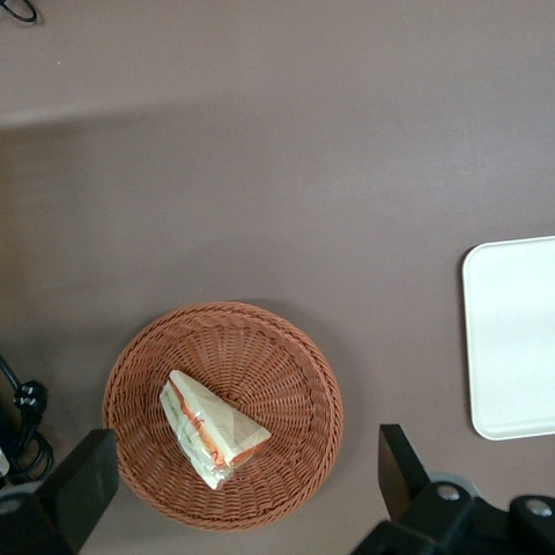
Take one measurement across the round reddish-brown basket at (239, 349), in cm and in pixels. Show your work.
True span ≈ 29.0 cm
Edges: (188, 307), (261, 524)
Span in pixels = √((261 − 188)² + (524 − 307)²) = 229 px
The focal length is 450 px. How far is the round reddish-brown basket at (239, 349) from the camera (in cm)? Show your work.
Distance = focal length × true span / span in pixels = 450 × 29.0 / 229 = 57.0 cm
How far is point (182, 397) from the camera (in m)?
0.535
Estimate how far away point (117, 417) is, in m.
0.551
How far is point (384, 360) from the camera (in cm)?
59.4
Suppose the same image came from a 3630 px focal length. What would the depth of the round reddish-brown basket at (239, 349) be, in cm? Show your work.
Distance = focal length × true span / span in pixels = 3630 × 29.0 / 229 = 459.7 cm
